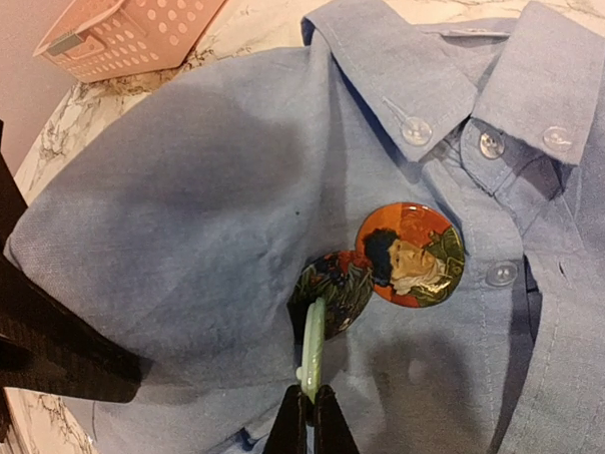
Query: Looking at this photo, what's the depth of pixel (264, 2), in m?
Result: About 0.252 m.
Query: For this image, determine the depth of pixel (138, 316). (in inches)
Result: Depth: 2.5 in.
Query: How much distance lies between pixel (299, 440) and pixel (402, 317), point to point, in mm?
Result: About 74 mm, straight-line.
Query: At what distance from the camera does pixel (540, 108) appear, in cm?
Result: Looks like 10.6 cm.
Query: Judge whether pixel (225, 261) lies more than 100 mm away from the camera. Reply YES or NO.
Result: NO.
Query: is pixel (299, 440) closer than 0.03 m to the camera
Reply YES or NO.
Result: NO.
